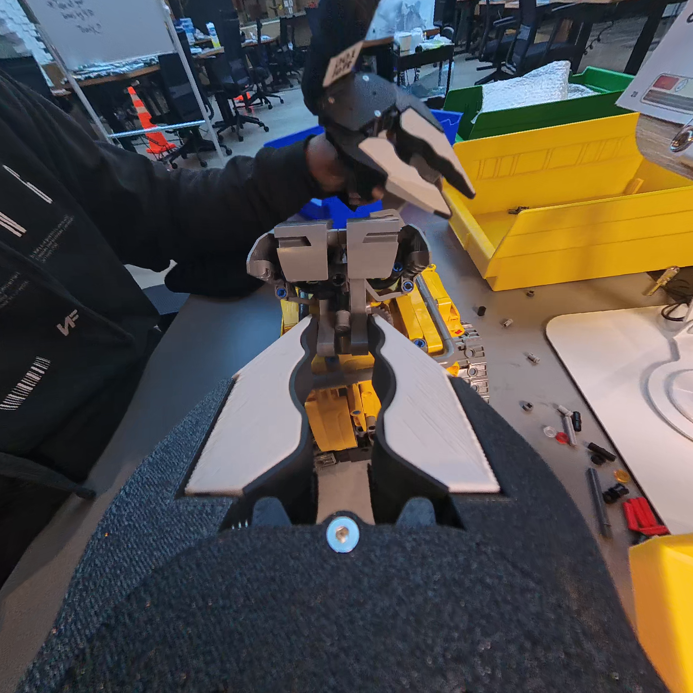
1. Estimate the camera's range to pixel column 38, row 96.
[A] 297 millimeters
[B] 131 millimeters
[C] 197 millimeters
A
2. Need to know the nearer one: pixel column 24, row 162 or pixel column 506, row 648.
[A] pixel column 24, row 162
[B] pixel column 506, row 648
B
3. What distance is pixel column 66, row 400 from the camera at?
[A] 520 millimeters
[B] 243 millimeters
B
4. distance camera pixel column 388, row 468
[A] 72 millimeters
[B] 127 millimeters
A
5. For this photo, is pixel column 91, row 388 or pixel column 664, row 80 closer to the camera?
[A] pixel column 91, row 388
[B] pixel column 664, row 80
B
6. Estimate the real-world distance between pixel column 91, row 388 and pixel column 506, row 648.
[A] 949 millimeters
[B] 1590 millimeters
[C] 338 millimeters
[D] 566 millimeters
C
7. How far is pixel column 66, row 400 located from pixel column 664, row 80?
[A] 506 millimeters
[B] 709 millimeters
A
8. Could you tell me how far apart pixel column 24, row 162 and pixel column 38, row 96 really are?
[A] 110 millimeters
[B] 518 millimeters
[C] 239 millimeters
A
